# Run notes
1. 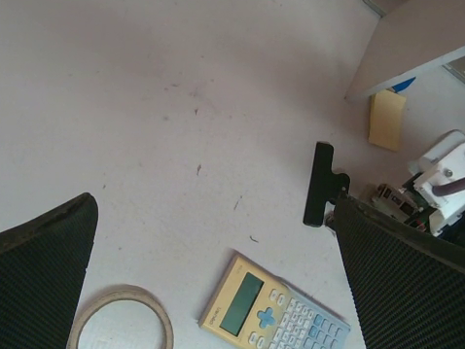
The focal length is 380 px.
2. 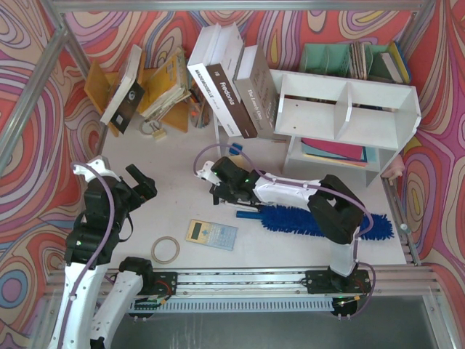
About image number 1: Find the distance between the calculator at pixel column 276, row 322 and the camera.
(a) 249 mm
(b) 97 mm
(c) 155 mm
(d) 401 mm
(d) 401 mm
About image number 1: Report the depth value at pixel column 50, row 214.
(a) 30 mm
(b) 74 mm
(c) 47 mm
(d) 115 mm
(d) 115 mm
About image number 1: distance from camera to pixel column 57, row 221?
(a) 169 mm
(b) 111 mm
(b) 111 mm
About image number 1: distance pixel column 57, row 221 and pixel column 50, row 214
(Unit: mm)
6 mm.
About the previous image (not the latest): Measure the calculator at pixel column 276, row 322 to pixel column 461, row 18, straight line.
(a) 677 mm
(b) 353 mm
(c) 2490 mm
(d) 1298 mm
(b) 353 mm
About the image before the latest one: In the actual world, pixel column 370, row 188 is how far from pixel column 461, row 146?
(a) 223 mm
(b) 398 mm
(a) 223 mm
